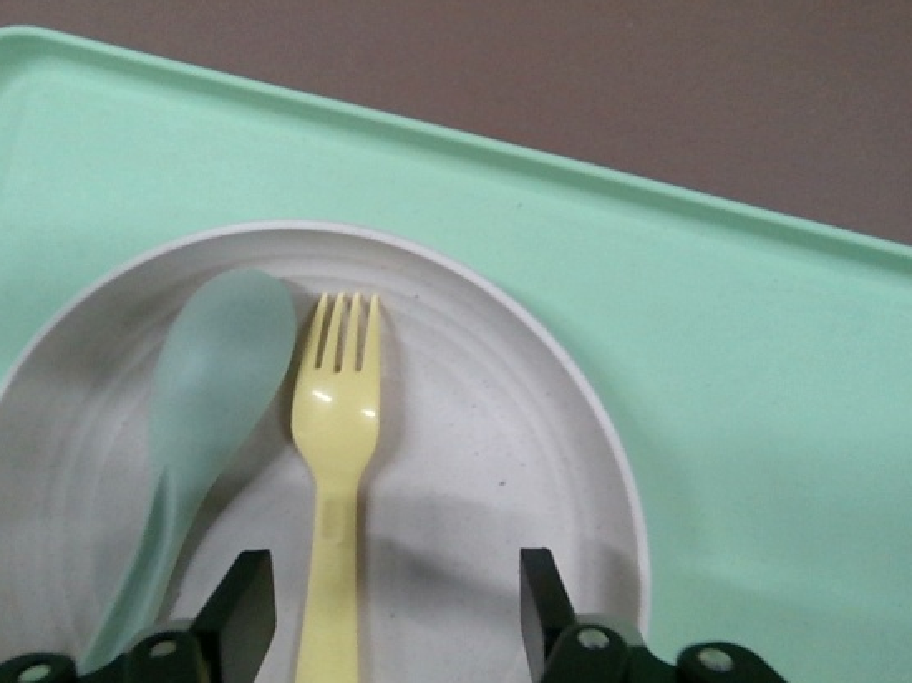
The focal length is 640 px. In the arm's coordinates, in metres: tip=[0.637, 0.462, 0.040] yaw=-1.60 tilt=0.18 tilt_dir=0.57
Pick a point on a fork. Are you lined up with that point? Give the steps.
Fork: at (334, 491)
Where the gripper would land: (414, 540)
Offset right in the image ≈ -0.023 m
Offset up in the image ≈ 0.017 m
Image right, in the arm's axes = (cos(yaw), sin(yaw)) = (cos(-1.60), sin(-1.60)) = (-0.029, -1.000)
Image up, in the arm's axes = (-sin(yaw), cos(yaw)) = (1.000, -0.029)
Move = offset right × image right + offset up × image up = -0.023 × (-0.029, -1.000) + 0.017 × (1.000, -0.029) = (0.018, 0.023) m
New position = tip + move = (0.637, 0.462) + (0.018, 0.023) = (0.655, 0.485) m
Distance to move = √(0.018² + 0.023²) = 0.029 m
Lined up (within 0.02 m)? 0.029 ≥ 0.02, so no
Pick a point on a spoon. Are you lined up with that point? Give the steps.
Spoon: at (203, 426)
Where the gripper would land: (414, 540)
Offset right in the image ≈ -0.055 m
Offset up in the image ≈ 0.038 m
Image right, in the arm's axes = (cos(yaw), sin(yaw)) = (cos(-1.60), sin(-1.60)) = (-0.029, -1.000)
Image up, in the arm's axes = (-sin(yaw), cos(yaw)) = (1.000, -0.029)
Move = offset right × image right + offset up × image up = -0.055 × (-0.029, -1.000) + 0.038 × (1.000, -0.029) = (0.040, 0.054) m
New position = tip + move = (0.637, 0.462) + (0.040, 0.054) = (0.677, 0.516) m
Distance to move = √(0.040² + 0.054²) = 0.067 m
Lined up (within 0.02 m)? 0.067 ≥ 0.02, so no
